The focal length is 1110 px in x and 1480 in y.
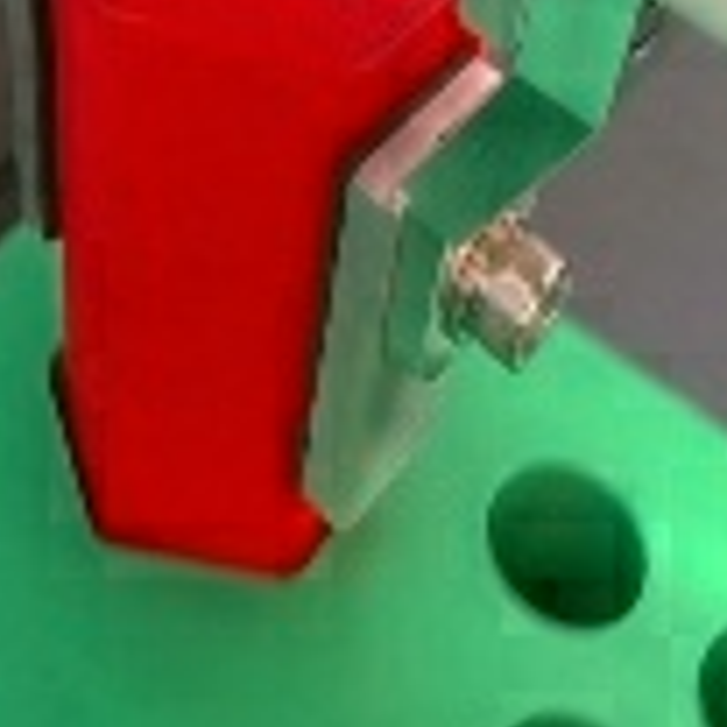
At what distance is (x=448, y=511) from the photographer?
16.3cm

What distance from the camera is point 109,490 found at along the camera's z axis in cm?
14.7

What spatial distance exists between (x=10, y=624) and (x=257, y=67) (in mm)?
68

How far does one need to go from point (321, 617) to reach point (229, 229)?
0.152 feet

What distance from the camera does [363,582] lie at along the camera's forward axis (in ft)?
0.506

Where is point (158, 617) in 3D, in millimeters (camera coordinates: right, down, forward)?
(-28, 26, 147)

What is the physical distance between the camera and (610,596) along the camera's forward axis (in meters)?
0.174

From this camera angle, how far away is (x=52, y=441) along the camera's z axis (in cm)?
16.2

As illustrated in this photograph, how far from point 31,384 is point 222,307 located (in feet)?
0.172

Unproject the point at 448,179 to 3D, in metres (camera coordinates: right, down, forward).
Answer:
(0.007, -0.013, 0.111)

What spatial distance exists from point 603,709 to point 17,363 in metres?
0.094

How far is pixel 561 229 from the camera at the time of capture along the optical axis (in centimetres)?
27.5

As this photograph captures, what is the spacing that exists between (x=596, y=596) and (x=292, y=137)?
0.085 meters

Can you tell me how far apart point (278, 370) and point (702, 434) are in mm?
73

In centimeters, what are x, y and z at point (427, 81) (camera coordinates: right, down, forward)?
(0.6, -2.2, 12.1)

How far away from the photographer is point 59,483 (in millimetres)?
158

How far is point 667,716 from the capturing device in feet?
0.493

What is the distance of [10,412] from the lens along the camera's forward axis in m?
0.164
